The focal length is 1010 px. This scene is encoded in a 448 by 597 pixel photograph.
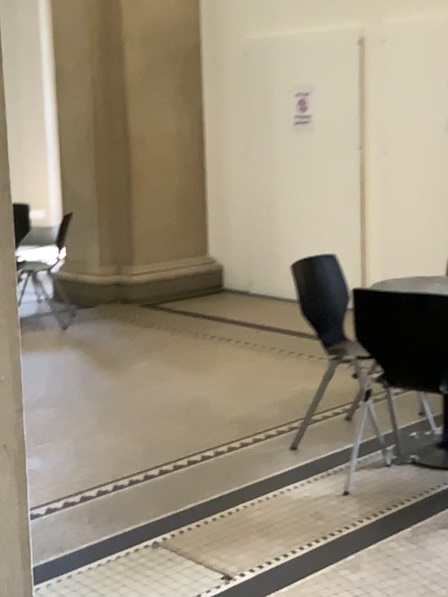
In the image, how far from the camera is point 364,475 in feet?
13.4

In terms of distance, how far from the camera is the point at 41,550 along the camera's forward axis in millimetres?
3454

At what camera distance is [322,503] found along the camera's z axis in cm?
381

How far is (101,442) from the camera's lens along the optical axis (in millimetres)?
4541
